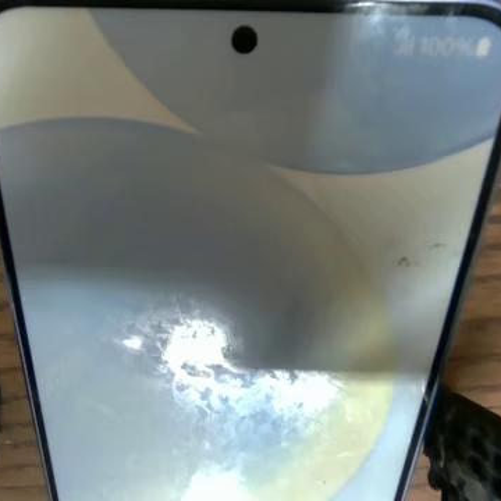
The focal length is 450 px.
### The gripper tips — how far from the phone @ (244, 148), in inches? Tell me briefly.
From the fingertips, the distance to the phone @ (244, 148) comes to 2.2 inches.

